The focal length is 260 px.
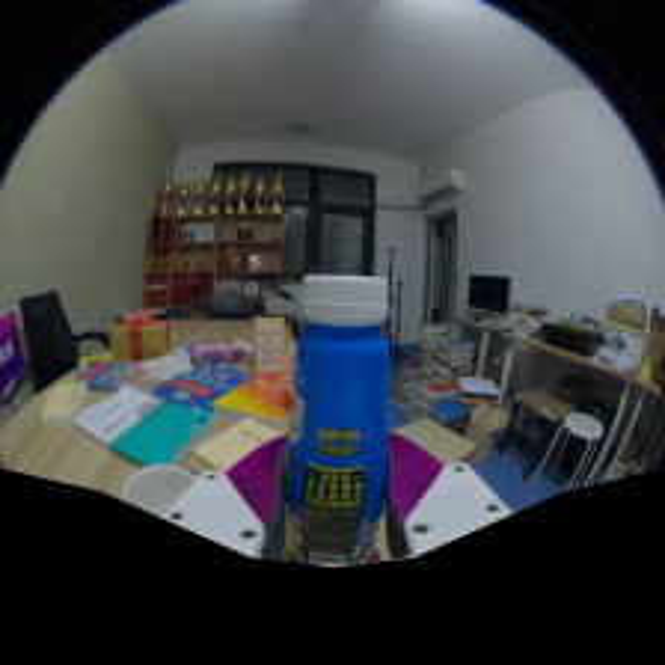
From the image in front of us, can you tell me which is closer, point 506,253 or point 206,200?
point 506,253

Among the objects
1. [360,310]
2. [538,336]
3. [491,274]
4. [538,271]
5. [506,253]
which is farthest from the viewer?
[491,274]

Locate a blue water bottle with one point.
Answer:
(342, 402)

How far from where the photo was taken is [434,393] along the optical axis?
1.685m

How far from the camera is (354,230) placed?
3.418m

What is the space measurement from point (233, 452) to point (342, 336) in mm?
327

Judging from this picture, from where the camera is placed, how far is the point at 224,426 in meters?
0.393

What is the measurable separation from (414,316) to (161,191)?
13.336ft

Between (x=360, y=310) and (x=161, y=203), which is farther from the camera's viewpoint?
(x=161, y=203)

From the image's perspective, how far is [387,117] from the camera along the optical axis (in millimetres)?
2222

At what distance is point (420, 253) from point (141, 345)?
3.778 meters

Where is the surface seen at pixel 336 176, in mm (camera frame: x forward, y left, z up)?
(3222, -40, 2193)

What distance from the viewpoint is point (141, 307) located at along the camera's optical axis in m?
2.578

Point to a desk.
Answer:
(90, 446)

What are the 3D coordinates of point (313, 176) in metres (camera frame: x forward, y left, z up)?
(3.147, 0.292, 2.148)

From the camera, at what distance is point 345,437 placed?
0.287 feet

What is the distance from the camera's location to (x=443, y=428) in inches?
37.60

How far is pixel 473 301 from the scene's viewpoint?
242.7 cm

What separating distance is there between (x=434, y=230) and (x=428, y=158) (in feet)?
3.861
